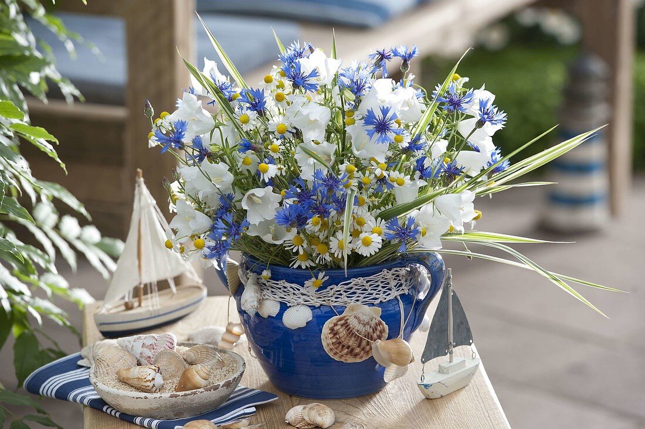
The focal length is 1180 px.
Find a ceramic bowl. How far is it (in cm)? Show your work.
Location: (173, 398)
Edge pixels: (108, 403), (237, 386)
Apparent span = √((237 - 108)² + (403 - 386)²) = 130 px
Real span ≈ 13.2 cm
Depth = focal length × real span / apparent span = 1180 × 13.2 / 130 = 119.8 cm
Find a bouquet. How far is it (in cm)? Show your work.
Location: (336, 162)
Edge pixels: (149, 142), (588, 136)
Apparent span = √((588 - 149)² + (142 - 136)²) = 439 px
Real span ≈ 43.9 cm
Depth = focal length × real span / apparent span = 1180 × 43.9 / 439 = 118.0 cm
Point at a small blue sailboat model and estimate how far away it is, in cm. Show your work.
Location: (444, 344)
Edge pixels: (444, 395), (451, 269)
Apparent span = √((451 - 444)² + (395 - 269)²) = 126 px
Real span ≈ 13.7 cm
Depth = focal length × real span / apparent span = 1180 × 13.7 / 126 = 128.3 cm
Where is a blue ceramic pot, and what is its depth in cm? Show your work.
Location: (305, 343)
Edge pixels: (260, 360), (440, 285)
Apparent span = √((440 - 260)² + (360 - 285)²) = 195 px
Real span ≈ 20.5 cm
Depth = focal length × real span / apparent span = 1180 × 20.5 / 195 = 124.1 cm
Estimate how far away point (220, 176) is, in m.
1.18
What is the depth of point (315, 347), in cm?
122.7
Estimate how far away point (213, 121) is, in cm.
118.9
